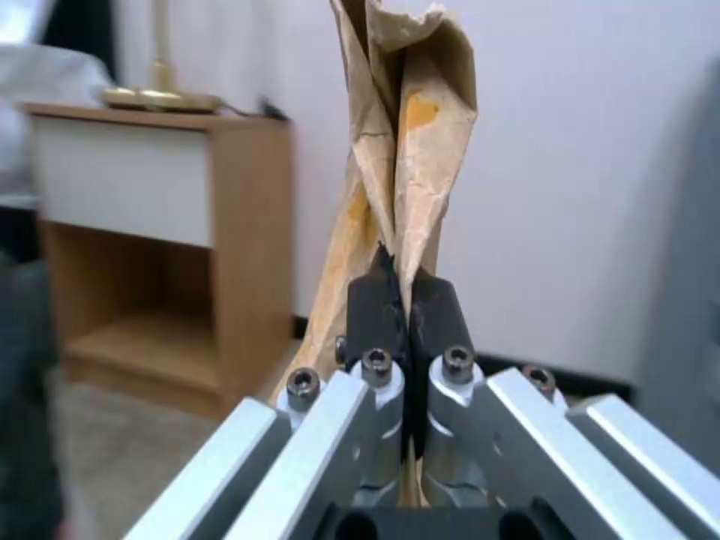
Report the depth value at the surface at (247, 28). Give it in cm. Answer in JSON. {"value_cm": 89.6}
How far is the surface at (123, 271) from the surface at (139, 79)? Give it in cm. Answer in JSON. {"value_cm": 39.6}
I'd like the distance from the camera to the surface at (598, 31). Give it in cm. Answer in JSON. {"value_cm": 72.4}
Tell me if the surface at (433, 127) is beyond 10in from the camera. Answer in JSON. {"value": false}
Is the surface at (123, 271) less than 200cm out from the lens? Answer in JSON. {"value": true}
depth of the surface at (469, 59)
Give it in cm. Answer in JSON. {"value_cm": 14.0}
